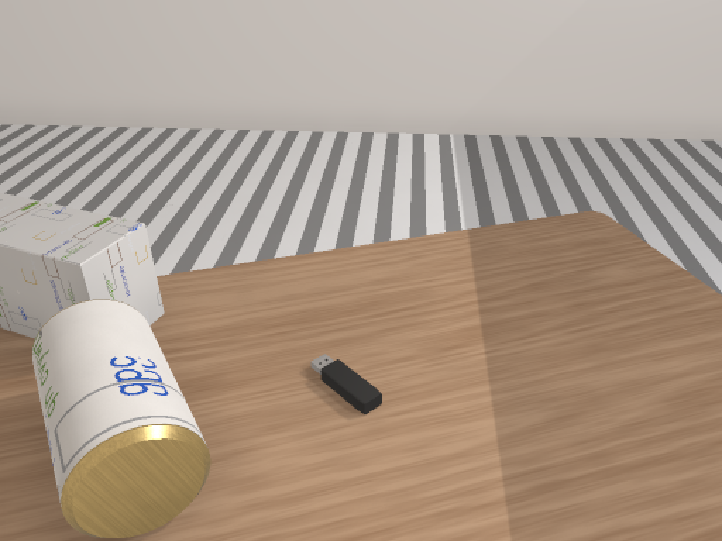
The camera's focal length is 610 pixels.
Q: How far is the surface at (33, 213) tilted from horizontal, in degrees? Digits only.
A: 0
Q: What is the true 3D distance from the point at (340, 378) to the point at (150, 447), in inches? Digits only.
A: 5.2
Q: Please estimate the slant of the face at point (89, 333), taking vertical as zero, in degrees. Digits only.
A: 88
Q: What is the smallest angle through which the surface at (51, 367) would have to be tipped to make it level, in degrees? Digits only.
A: 44
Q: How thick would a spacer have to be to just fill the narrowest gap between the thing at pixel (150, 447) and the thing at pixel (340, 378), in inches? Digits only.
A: 3.4
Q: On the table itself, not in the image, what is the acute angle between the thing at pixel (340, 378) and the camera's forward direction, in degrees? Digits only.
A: 41
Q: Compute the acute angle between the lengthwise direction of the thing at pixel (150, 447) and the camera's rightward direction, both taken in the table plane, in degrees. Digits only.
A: 60
